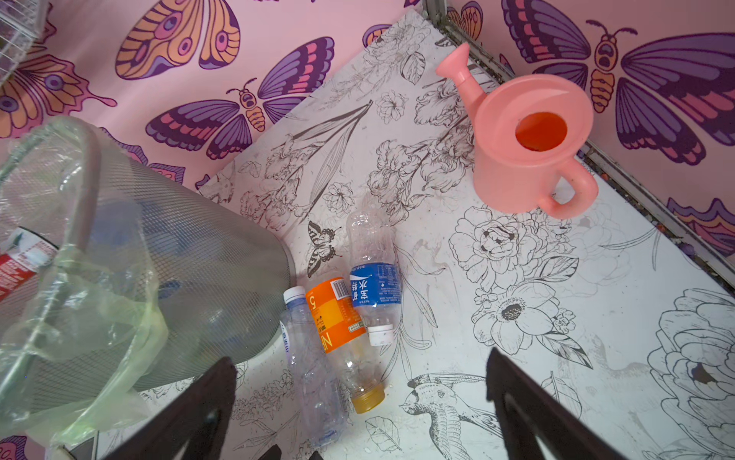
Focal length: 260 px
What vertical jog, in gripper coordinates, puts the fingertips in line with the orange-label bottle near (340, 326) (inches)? The TCP, moving up or down in the gripper's frame to center on the orange-label bottle near (340, 326), needs to go 6.4 in down.
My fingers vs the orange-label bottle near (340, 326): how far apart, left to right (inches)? About 1.1 in to the left.
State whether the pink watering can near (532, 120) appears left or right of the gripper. It's right for the pink watering can near (532, 120).
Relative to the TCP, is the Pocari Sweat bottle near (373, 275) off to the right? Yes
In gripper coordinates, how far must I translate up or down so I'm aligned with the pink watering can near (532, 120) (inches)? The gripper's vertical error to the pink watering can near (532, 120), expressed in its own frame, is 2.4 in up.
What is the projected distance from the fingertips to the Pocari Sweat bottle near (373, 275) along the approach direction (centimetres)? 19.7 cm from the fingertips.
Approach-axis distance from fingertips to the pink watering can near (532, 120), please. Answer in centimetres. The pink watering can near (532, 120) is 20.1 cm ahead.
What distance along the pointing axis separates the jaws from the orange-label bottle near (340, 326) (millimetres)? 174 mm ahead.
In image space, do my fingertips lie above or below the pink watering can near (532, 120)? The fingertips appear below the pink watering can near (532, 120) in the photo.
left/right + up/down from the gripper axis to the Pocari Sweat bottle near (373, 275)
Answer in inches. The in-plane displacement from the gripper axis to the Pocari Sweat bottle near (373, 275) amounts to 0.5 in to the right and 4.1 in down.
